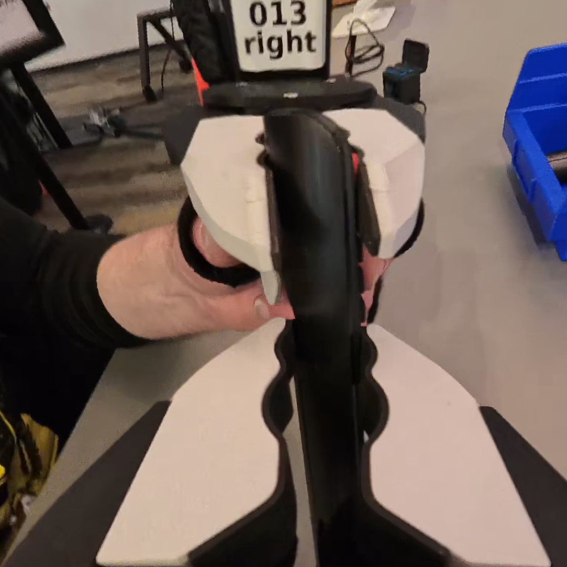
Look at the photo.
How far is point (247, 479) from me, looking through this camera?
7.2 centimeters.
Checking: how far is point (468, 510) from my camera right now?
6.3 centimeters.
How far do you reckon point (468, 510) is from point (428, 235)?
38.4 centimeters.
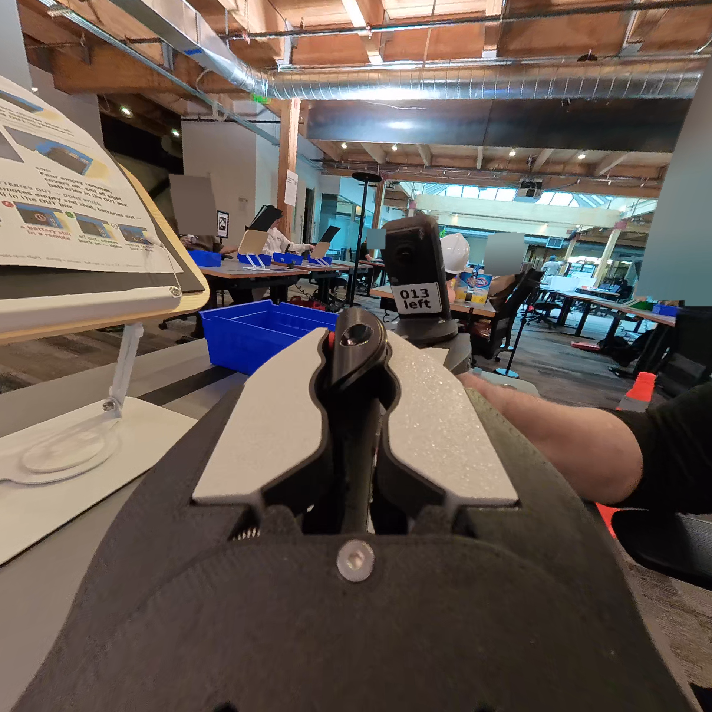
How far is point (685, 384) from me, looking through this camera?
195.6 centimeters.
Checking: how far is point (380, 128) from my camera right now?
394.4 centimeters.
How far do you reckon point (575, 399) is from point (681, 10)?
348.7 centimeters.
